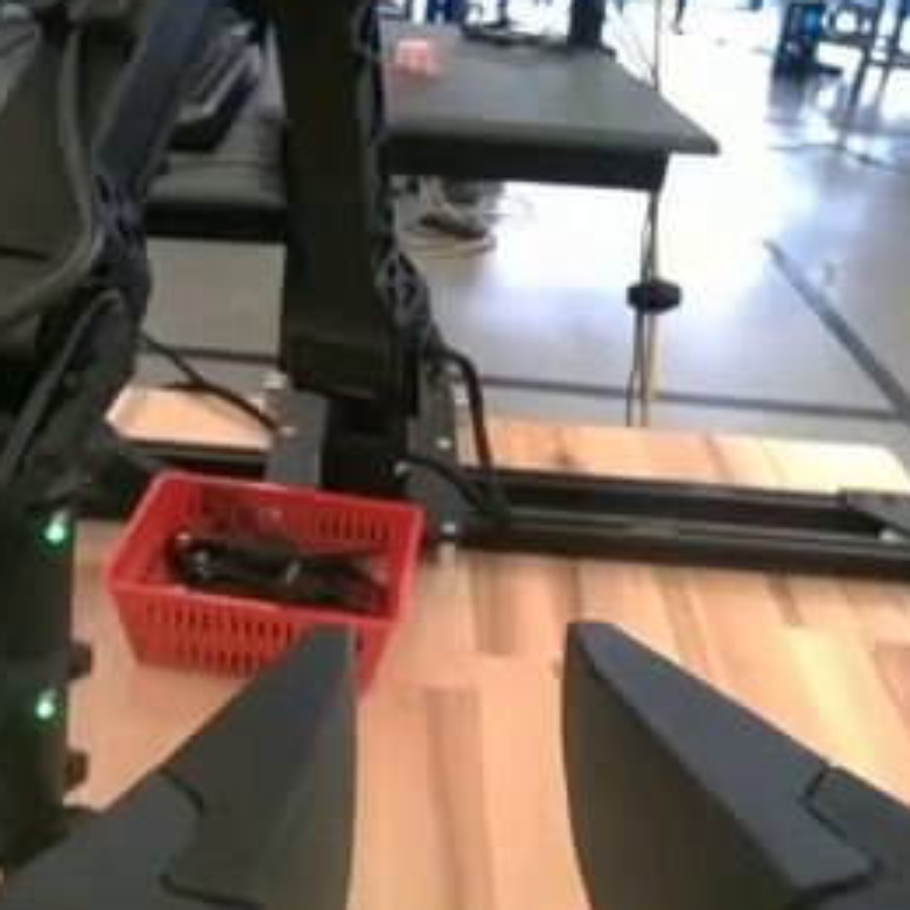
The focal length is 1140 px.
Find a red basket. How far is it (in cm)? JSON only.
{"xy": [197, 631], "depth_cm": 56.6}
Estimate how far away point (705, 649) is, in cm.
63.4
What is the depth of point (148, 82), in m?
0.345
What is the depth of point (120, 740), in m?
0.540
